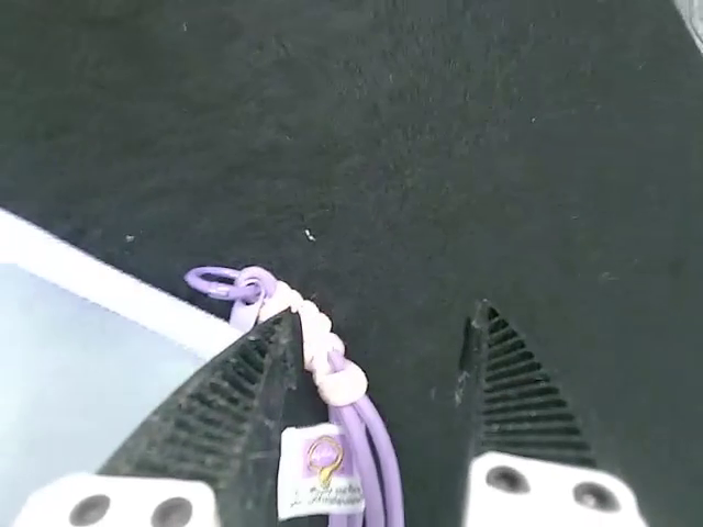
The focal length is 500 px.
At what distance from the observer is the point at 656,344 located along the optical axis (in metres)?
0.223

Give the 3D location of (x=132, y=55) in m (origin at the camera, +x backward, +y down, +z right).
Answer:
(-0.177, -0.072, -0.075)

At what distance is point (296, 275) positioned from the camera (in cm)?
18.3

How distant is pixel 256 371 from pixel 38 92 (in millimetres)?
130

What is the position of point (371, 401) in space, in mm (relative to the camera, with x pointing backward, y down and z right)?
(-186, 53, 10)

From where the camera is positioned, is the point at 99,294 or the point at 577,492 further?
the point at 99,294

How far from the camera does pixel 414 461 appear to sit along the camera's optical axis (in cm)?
18.7

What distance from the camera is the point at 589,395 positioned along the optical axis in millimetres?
210

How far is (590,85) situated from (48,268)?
0.769 feet

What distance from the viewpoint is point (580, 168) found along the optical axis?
0.733ft

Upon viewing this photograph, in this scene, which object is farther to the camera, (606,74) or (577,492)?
(606,74)

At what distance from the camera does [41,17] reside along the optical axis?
16.8 cm

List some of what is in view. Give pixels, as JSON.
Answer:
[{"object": "purple zip pull cord", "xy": [331, 379]}]

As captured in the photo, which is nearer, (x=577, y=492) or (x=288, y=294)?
(x=577, y=492)

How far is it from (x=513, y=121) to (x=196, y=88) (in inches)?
5.20

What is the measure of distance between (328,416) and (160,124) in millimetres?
121

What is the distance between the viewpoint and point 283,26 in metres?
0.193

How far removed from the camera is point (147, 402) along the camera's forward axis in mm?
166
